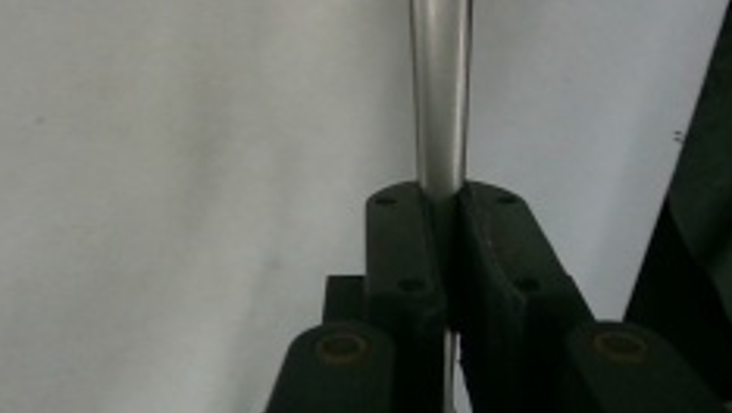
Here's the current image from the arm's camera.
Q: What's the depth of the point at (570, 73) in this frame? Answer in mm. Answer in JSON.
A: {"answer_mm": 164}
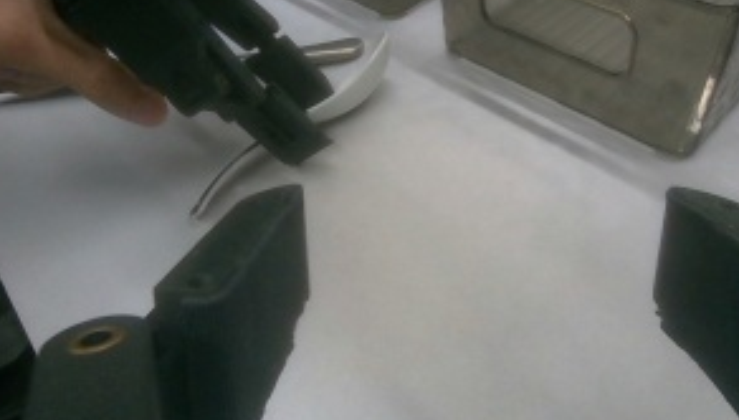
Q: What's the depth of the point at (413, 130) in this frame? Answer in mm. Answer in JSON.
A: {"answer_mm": 275}
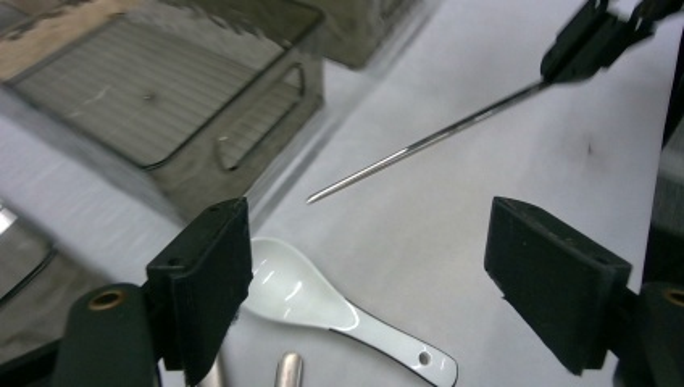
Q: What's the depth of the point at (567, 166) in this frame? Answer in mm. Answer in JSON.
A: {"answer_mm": 256}
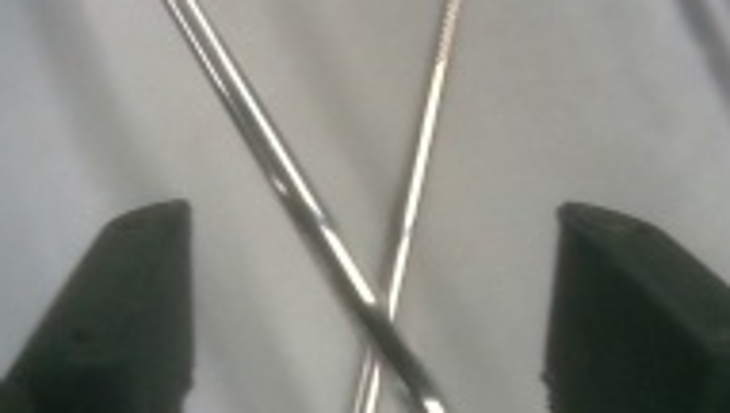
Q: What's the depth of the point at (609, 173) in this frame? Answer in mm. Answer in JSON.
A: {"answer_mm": 212}
